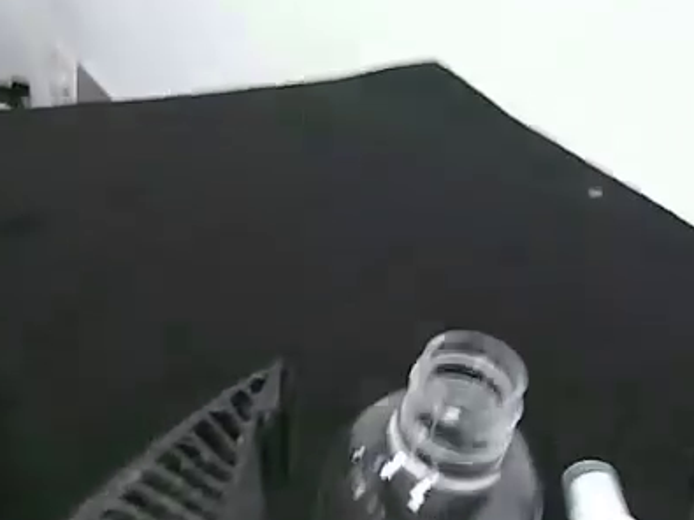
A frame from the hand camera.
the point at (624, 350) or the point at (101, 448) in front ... The point at (101, 448)
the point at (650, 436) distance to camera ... 0.28 meters
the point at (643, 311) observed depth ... 0.34 meters
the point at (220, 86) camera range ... 0.90 meters
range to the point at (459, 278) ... 0.34 meters
